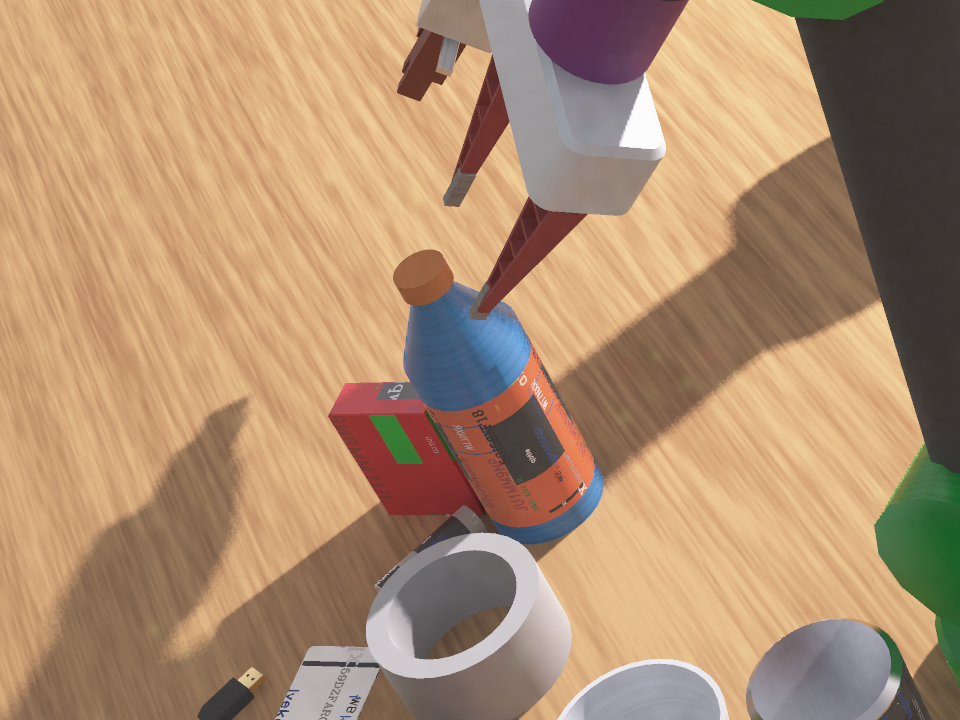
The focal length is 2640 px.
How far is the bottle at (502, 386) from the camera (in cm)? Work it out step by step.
Actual size ~ 6.7 cm
Opposite edges: (435, 423), (542, 365)
Size in the image = sqrt((542 - 435)**2 + (423 - 365)**2) = 122 px
Depth = focal length * actual size / size in the image = 2640 * 6.7 / 122 = 145.0 cm
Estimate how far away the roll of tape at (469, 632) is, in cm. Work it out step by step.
Actual size ~ 9.9 cm
Opposite edges: (391, 684), (547, 583)
Size in the image = sqrt((547 - 391)**2 + (684 - 583)**2) = 186 px
Depth = focal length * actual size / size in the image = 2640 * 9.9 / 186 = 140.5 cm
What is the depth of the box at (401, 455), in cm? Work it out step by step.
Actual size ~ 9.3 cm
Opposite edges: (359, 383), (436, 514)
Size in the image = sqrt((436 - 359)**2 + (514 - 383)**2) = 152 px
Depth = focal length * actual size / size in the image = 2640 * 9.3 / 152 = 161.5 cm
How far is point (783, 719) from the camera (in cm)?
118.7
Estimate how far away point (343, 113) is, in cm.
191.2
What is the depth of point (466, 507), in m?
1.516
